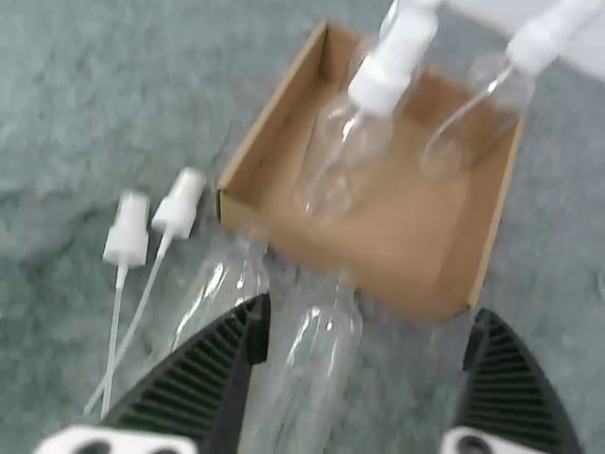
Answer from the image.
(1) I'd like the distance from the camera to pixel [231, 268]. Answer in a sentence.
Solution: The scene depth at pixel [231, 268] is 0.268 meters.
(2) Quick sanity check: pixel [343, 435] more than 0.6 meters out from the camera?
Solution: No
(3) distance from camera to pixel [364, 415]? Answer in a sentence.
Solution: The depth of pixel [364, 415] is 0.246 meters.
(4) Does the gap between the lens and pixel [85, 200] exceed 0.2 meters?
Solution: Yes
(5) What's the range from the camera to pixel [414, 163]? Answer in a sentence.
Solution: From the lens, pixel [414, 163] is about 0.343 meters away.
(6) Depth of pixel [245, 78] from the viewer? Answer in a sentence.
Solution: The camera sees pixel [245, 78] at a depth of 0.324 meters.
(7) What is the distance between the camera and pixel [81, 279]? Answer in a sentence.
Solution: Pixel [81, 279] has a depth from the camera of 0.250 meters.
